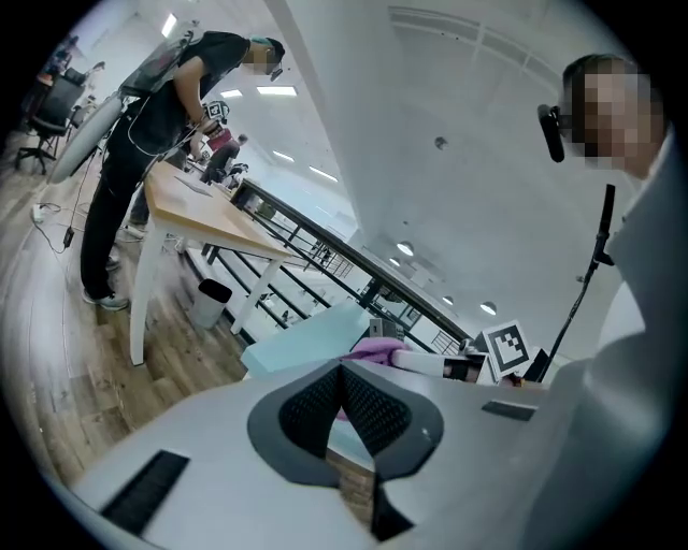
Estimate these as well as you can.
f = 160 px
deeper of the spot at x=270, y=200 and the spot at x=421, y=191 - the spot at x=421, y=191
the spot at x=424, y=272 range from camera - 21.5 feet
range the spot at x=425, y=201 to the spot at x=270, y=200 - 11.3 feet
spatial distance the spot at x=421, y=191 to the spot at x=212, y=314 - 13.3 feet
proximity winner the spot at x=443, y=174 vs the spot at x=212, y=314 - the spot at x=212, y=314
